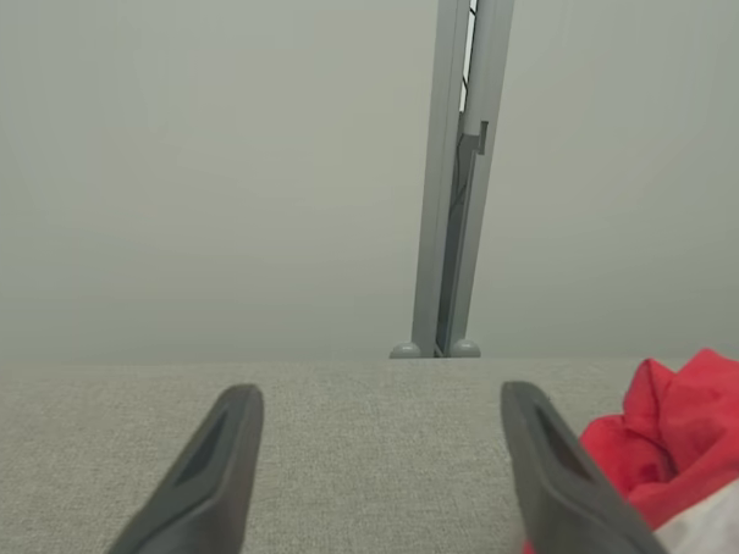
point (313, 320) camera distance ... 714 mm
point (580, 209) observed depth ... 696 mm
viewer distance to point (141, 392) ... 383 mm
